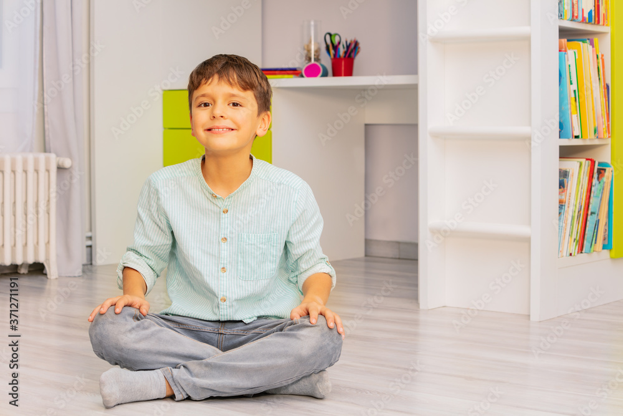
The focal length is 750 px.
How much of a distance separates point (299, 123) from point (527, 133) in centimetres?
120

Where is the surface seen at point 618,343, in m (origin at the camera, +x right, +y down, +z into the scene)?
(0.71, 0.31, 1.73)

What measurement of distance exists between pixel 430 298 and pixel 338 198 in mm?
1085

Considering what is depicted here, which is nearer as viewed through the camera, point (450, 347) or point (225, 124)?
point (225, 124)

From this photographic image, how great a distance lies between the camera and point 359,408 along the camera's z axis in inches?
49.5

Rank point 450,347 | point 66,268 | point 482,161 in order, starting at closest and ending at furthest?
point 450,347 → point 482,161 → point 66,268

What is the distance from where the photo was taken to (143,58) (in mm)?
3086

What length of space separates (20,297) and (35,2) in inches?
43.1

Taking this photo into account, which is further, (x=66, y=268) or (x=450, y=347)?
(x=66, y=268)

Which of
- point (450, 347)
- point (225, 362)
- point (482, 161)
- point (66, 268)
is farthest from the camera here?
point (66, 268)

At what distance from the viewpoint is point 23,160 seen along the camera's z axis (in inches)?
104

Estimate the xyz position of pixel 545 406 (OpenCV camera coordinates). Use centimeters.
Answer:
(40, 34, 127)

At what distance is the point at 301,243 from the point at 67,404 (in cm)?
49

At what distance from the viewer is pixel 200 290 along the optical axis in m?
1.38

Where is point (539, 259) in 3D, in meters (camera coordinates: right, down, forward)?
(0.61, 0.14, 1.99)

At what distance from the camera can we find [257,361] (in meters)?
1.21

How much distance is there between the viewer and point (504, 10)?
2066 mm

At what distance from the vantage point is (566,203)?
2.07 m

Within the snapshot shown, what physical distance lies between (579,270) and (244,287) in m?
1.18

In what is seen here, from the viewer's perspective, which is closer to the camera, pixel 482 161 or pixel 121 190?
pixel 482 161

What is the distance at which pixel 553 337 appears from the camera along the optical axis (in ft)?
5.92

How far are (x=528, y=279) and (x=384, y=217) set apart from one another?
127 centimetres

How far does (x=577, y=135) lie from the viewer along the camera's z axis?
6.84 ft
